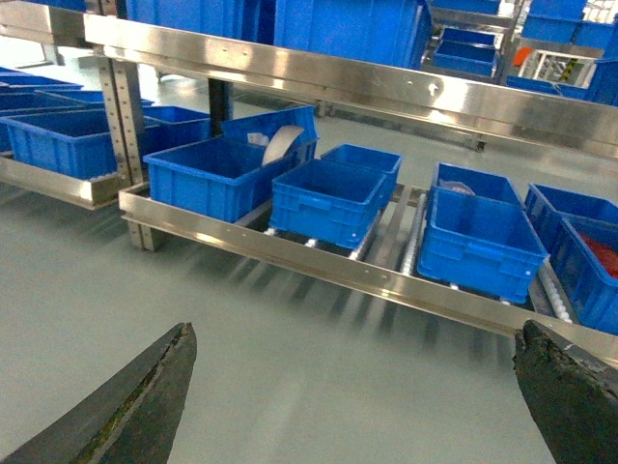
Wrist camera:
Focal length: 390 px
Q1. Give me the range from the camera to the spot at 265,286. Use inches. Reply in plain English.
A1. I'd estimate 62.5 inches.

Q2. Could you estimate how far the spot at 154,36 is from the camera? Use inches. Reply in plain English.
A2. Depth: 40.0 inches.

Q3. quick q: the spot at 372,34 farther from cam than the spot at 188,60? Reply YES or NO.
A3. NO

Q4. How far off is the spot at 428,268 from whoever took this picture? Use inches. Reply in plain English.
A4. Maybe 46.3 inches.

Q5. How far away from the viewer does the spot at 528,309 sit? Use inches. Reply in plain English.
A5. That's 45.2 inches.

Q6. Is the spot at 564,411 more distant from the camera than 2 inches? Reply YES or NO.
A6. YES

